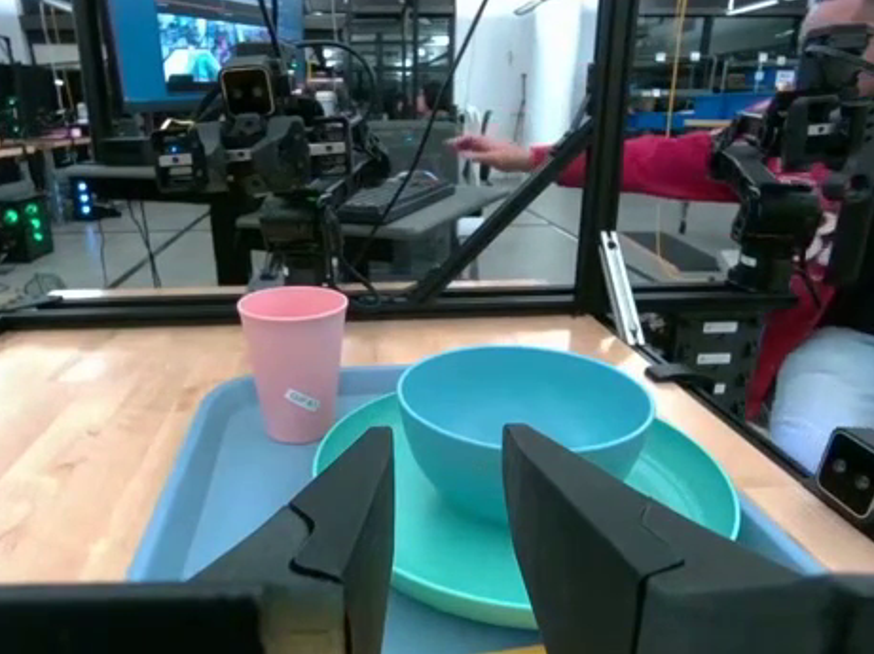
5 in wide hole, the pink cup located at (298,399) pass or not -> yes
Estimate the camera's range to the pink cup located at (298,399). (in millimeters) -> 460 mm
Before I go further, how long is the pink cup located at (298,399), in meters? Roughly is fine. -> 0.12 m
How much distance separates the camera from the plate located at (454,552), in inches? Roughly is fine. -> 14 in
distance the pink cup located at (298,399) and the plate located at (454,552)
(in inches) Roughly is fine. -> 7 in
